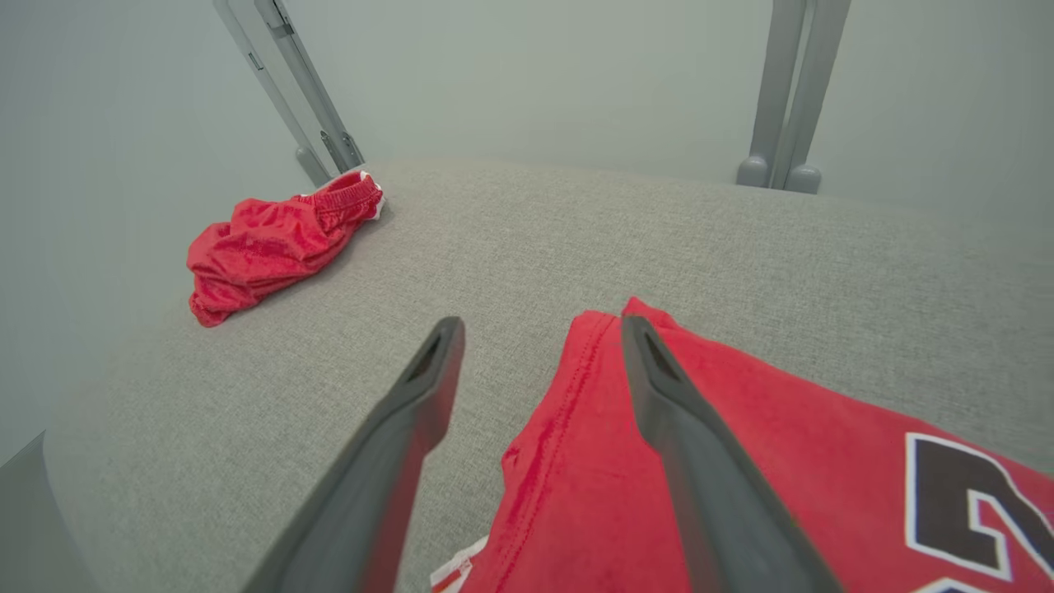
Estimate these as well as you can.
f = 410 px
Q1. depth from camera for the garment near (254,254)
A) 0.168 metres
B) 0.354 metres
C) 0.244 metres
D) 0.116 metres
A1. B) 0.354 metres

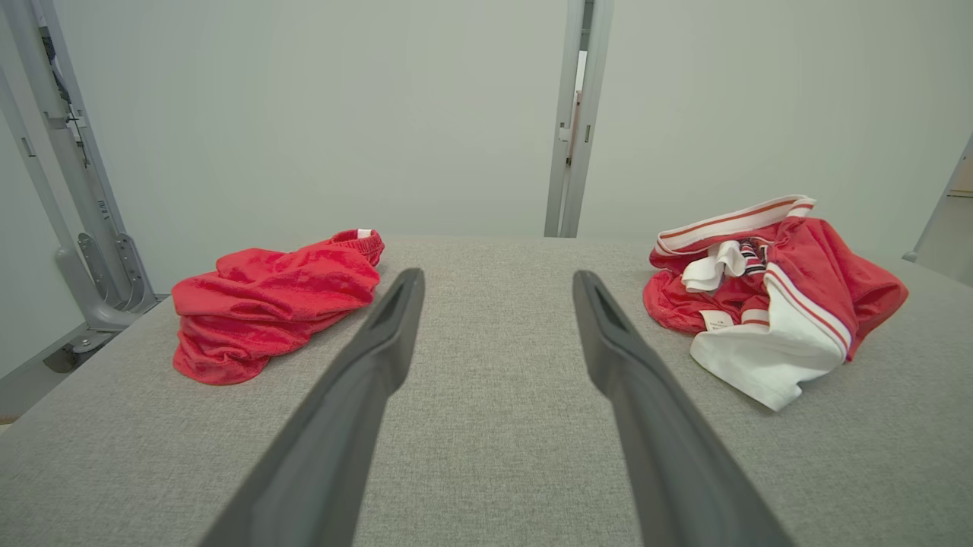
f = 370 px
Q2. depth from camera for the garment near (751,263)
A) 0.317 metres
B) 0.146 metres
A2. A) 0.317 metres

